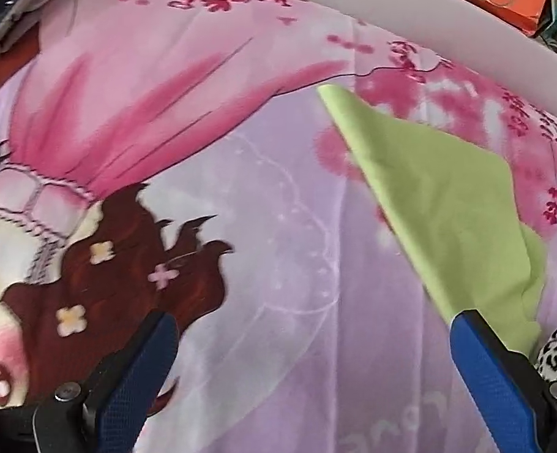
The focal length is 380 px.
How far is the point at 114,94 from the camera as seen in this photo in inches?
7.17

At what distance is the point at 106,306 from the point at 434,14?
29.3 centimetres

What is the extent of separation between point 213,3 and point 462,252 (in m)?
0.226

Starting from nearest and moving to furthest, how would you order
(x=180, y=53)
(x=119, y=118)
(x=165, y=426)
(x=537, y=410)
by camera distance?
1. (x=537, y=410)
2. (x=165, y=426)
3. (x=119, y=118)
4. (x=180, y=53)

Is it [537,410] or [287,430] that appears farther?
[287,430]

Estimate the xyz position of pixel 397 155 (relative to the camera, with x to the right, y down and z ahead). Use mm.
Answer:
(62, -37, 188)

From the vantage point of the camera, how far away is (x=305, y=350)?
144mm

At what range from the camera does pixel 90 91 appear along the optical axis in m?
0.180

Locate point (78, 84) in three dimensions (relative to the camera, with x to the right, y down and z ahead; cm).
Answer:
(-11.5, -7.9, 18.2)

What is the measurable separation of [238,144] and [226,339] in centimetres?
9.2

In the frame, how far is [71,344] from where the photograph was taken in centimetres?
12.9

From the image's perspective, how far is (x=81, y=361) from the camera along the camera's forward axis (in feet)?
0.417

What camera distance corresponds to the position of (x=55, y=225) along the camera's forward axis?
5.82 inches

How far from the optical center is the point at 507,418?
69 millimetres

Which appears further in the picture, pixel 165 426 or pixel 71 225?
pixel 71 225

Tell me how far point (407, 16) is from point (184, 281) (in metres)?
0.255

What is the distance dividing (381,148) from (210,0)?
163 mm

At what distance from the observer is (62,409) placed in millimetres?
66

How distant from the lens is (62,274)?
140 millimetres

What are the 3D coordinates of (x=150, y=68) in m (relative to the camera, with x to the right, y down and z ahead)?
(-0.075, -0.089, 0.193)

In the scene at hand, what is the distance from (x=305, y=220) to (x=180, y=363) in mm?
82

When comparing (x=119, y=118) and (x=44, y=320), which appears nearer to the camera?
(x=44, y=320)

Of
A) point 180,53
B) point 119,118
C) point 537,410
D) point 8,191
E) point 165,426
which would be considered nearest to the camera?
point 537,410
